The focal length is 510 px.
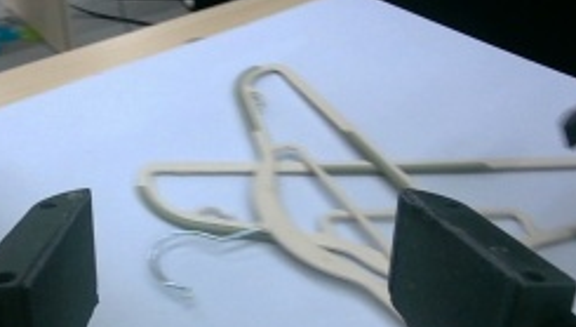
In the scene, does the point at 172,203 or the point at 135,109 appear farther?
the point at 135,109

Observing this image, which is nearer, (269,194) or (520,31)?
(269,194)

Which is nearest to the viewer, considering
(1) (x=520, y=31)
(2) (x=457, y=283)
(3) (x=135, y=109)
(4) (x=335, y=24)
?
(2) (x=457, y=283)

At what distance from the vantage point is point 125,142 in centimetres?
41.5

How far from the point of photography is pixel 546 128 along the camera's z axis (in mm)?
516

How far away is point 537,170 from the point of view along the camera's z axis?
1.516 ft

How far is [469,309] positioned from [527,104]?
0.514m

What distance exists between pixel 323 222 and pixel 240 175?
0.252 feet

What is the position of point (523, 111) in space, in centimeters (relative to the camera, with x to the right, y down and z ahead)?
(22.3, -4.9, 53.6)

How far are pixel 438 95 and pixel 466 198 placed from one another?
152 mm

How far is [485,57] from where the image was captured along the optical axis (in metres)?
0.620

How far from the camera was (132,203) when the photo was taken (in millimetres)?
362

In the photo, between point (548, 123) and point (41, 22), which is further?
point (41, 22)

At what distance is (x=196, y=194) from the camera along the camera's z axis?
380mm

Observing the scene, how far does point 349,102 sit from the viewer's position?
509 millimetres

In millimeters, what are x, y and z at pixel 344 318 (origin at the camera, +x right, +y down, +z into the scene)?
(33, 95, 315)

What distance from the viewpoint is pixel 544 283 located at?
0.243ft

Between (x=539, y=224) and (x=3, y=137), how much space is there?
1.403ft

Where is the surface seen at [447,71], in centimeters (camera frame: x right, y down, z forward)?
(16.6, -9.7, 58.1)

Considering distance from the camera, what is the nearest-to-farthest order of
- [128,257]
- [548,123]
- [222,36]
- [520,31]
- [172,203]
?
[128,257], [172,203], [548,123], [222,36], [520,31]

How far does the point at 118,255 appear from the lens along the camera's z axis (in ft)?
1.062

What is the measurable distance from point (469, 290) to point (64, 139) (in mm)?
389

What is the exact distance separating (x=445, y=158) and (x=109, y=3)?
1913mm
